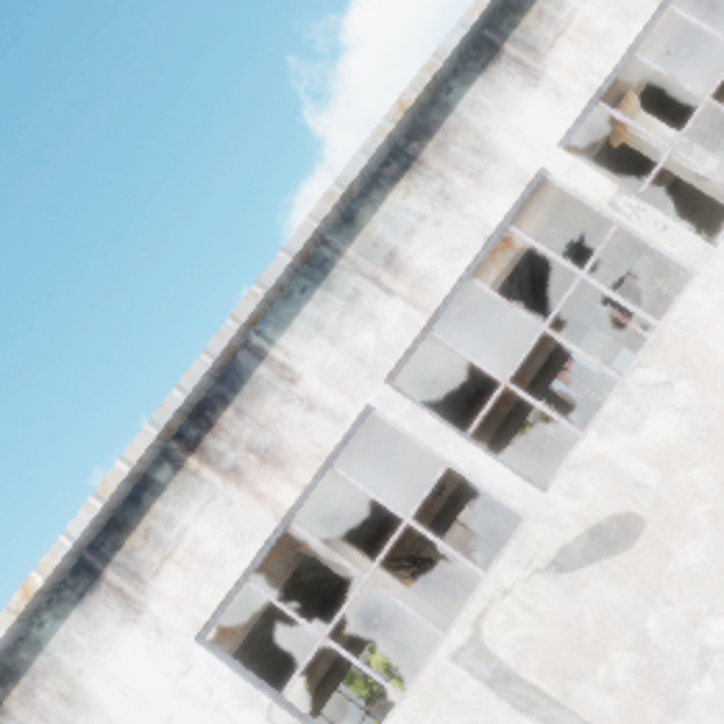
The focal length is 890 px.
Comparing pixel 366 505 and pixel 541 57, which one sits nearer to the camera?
pixel 541 57

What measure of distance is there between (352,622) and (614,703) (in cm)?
1659

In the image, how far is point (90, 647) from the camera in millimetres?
12082

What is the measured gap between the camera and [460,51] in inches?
499

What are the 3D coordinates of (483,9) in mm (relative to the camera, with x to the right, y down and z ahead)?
(1769, -4897, 12485)

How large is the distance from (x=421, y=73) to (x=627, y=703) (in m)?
8.77

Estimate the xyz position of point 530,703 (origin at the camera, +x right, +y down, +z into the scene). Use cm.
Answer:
(215, 428, 1081)

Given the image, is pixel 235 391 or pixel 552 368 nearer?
pixel 235 391

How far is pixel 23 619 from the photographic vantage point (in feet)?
39.7

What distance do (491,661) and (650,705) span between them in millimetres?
2058

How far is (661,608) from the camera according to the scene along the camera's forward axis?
10.7m

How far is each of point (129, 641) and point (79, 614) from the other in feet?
2.51

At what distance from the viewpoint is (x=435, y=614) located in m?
14.1

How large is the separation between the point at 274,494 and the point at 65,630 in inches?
124

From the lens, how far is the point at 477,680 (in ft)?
36.1

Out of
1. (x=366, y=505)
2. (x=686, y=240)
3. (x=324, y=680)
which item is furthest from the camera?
(x=324, y=680)

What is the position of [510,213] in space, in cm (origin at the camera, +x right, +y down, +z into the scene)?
(216, -208, 1239)

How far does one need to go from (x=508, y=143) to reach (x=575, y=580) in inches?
239

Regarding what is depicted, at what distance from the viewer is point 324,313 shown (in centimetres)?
1244

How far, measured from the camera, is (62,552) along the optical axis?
1197 cm

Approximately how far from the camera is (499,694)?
10.9 meters

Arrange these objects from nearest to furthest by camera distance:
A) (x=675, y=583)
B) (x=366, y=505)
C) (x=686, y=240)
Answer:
(x=675, y=583) < (x=686, y=240) < (x=366, y=505)

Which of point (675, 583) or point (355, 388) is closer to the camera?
point (675, 583)
